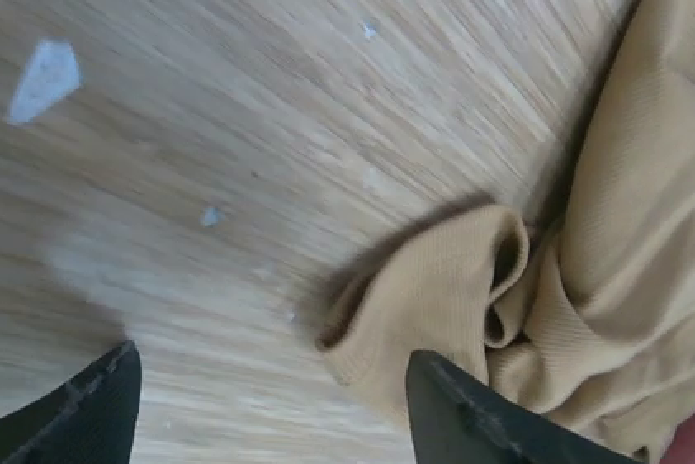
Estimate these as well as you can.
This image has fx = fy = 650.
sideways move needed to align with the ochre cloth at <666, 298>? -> right: 12.7 cm
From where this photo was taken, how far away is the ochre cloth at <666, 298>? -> about 21.2 cm
